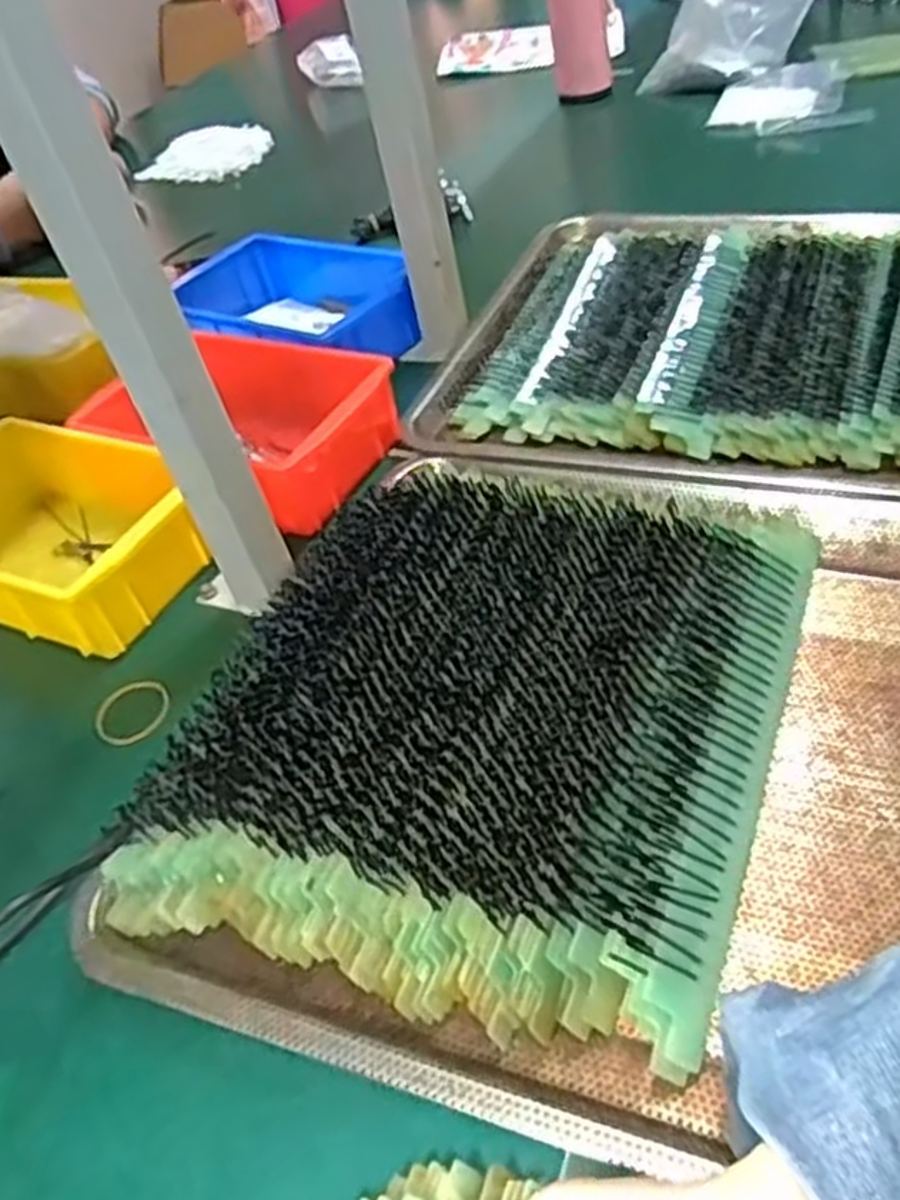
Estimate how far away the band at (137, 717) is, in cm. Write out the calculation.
Edge pixels: (94, 713), (170, 713)
Real size ≈ 4.4 cm
Apparent size = 170 − 94 = 76 px
Focal length ≈ 990 px
Distance from the camera = focal length × real size ÷ apparent size = 990 × 4.4 ÷ 76 = 57.3 cm
